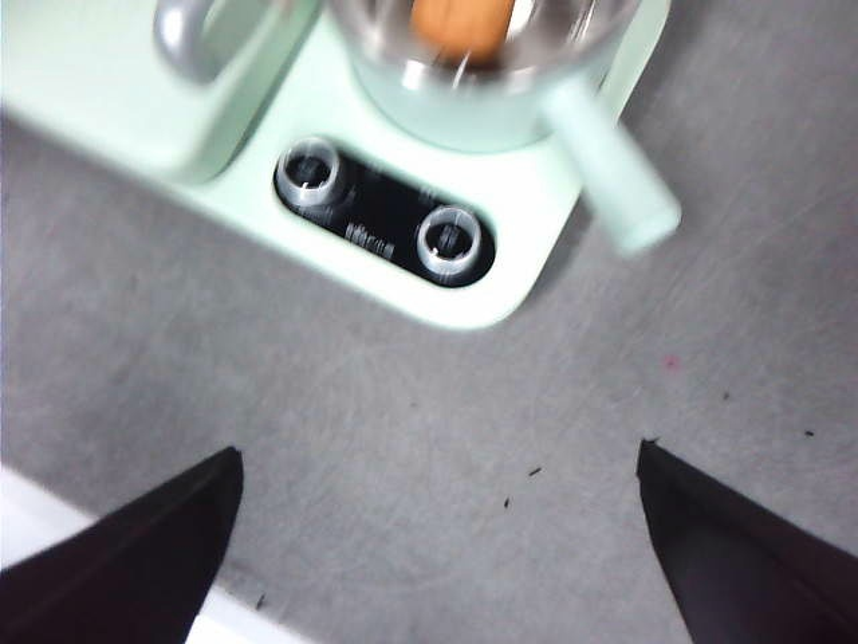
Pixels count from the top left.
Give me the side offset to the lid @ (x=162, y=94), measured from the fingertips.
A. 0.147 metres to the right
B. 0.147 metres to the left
B
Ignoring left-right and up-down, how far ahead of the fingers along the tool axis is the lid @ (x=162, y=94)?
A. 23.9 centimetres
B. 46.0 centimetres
A
